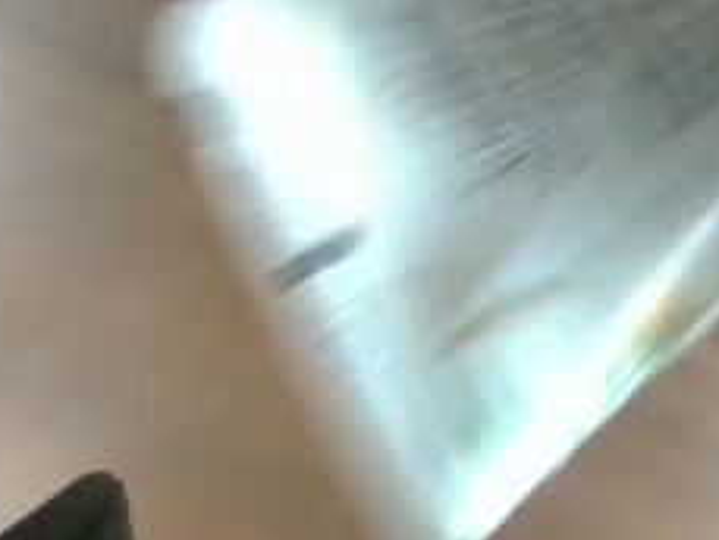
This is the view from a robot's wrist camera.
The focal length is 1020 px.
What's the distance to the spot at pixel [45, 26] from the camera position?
14.2 cm
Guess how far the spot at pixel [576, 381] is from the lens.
14.3 cm
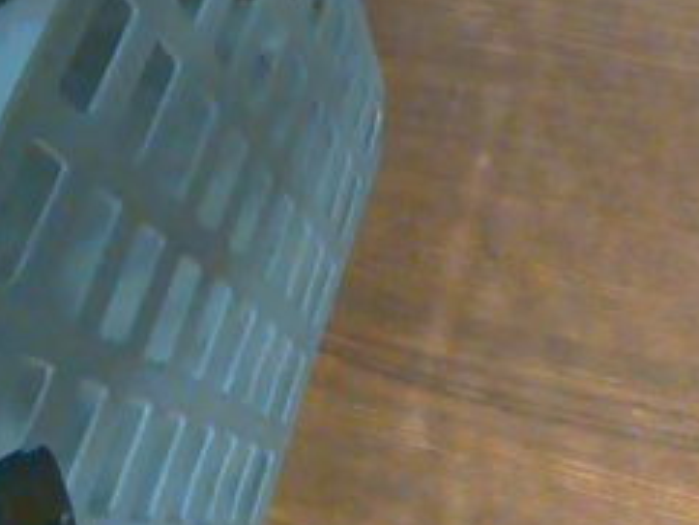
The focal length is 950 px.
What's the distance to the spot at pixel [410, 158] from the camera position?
44.2 cm
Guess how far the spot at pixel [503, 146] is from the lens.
42.9 cm
